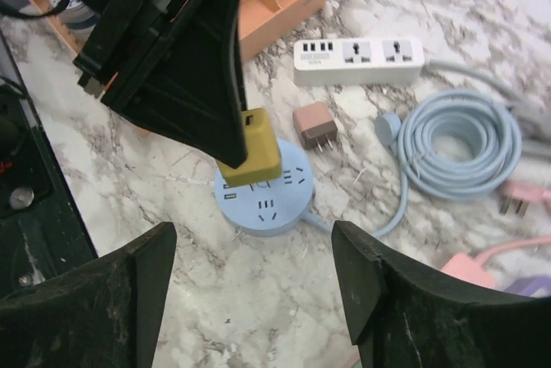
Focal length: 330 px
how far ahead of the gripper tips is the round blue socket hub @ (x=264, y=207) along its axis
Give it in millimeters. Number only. 124
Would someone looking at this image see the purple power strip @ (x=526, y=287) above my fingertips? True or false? false
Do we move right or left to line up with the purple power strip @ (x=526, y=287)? right
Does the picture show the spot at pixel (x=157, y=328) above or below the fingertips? below
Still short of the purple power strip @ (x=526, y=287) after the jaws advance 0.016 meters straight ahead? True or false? true
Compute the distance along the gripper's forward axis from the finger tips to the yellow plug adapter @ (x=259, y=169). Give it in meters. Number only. 0.064
